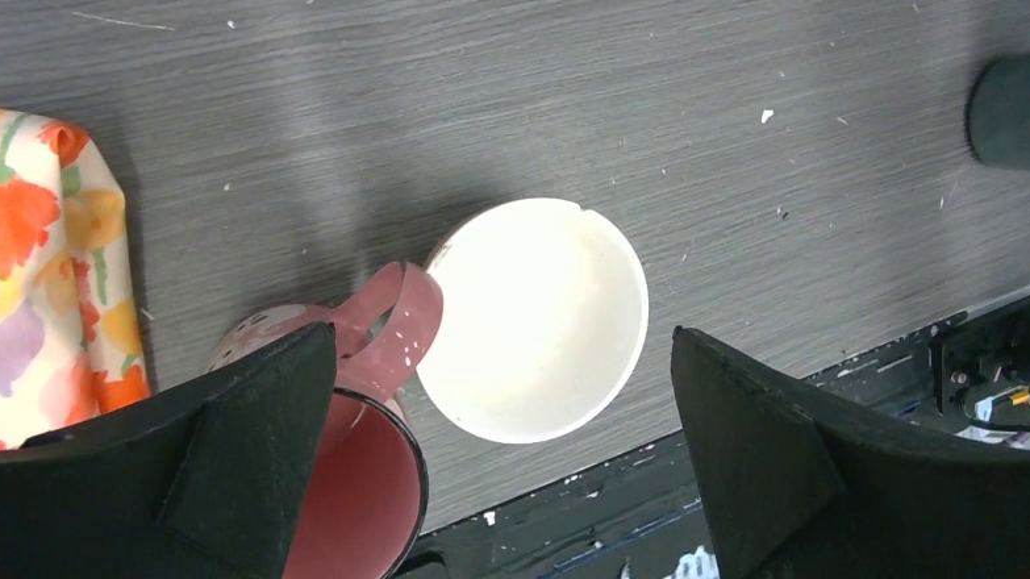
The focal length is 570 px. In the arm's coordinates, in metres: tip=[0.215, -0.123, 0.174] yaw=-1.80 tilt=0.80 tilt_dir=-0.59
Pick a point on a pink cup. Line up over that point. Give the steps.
Pink cup: at (362, 513)
Going straight down, the gripper lands at: (443, 292)
Gap right in the picture: about -0.032 m
Gap up in the picture: about -0.087 m
Picture right, in the arm's axes = (cos(yaw), sin(yaw)) = (cos(-1.80), sin(-1.80)) = (-0.227, -0.974)
Picture up, in the arm's axes = (-sin(yaw), cos(yaw)) = (0.974, -0.227)
Move = gap right * picture right + gap up * picture up = -0.032 * (-0.227, -0.974) + (-0.087) * (0.974, -0.227) = (-0.077, 0.051) m
Goal = tip + move = (0.215, -0.123) + (-0.077, 0.051) = (0.138, -0.072) m
Distance to move = sqrt((-0.077)^2 + 0.051^2) = 0.092 m
Lined up to begin with (within 0.02 m)? 0.092 >= 0.02, so no
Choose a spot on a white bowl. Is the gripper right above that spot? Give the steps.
White bowl: at (537, 270)
Going straight down, the gripper lands at: (443, 292)
Gap right in the picture: about 0.069 m
Gap up in the picture: about -0.005 m (as if seen from straight overhead; perspective puts the point's pixel above the landing spot)
Picture right, in the arm's axes = (cos(yaw), sin(yaw)) = (cos(-1.80), sin(-1.80)) = (-0.227, -0.974)
Picture up, in the arm's axes = (-sin(yaw), cos(yaw)) = (0.974, -0.227)
Move = gap right * picture right + gap up * picture up = 0.069 * (-0.227, -0.974) + (-0.005) * (0.974, -0.227) = (-0.021, -0.066) m
Goal = tip + move = (0.215, -0.123) + (-0.021, -0.066) = (0.194, -0.189) m
Distance to move = sqrt((-0.021)^2 + (-0.066)^2) = 0.069 m
Lined up (within 0.02 m)? 0.069 >= 0.02, so no
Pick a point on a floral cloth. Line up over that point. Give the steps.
Floral cloth: at (49, 358)
Going straight down, the gripper lands at: (443, 292)
Gap right in the picture: about -0.144 m
Gap up in the picture: about -0.026 m
Picture right, in the arm's axes = (cos(yaw), sin(yaw)) = (cos(-1.80), sin(-1.80)) = (-0.227, -0.974)
Picture up, in the arm's axes = (-sin(yaw), cos(yaw)) = (0.974, -0.227)
Move = gap right * picture right + gap up * picture up = -0.144 * (-0.227, -0.974) + (-0.026) * (0.974, -0.227) = (0.007, 0.146) m
Goal = tip + move = (0.215, -0.123) + (0.007, 0.146) = (0.222, 0.023) m
Distance to move = sqrt(0.007^2 + 0.146^2) = 0.146 m
Lined up to begin with (within 0.02 m)? 0.146 >= 0.02, so no
